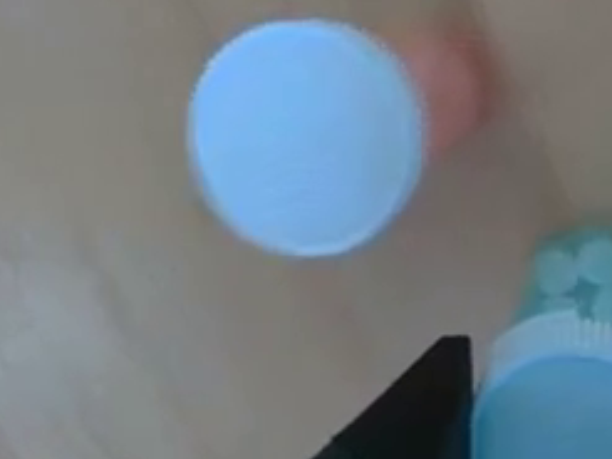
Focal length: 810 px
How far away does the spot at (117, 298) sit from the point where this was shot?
182 mm
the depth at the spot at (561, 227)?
142 mm
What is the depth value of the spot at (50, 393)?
195 mm
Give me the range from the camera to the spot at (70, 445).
197 mm
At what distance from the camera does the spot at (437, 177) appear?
148 mm
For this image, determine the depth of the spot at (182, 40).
161 mm
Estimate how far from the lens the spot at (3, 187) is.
185 mm
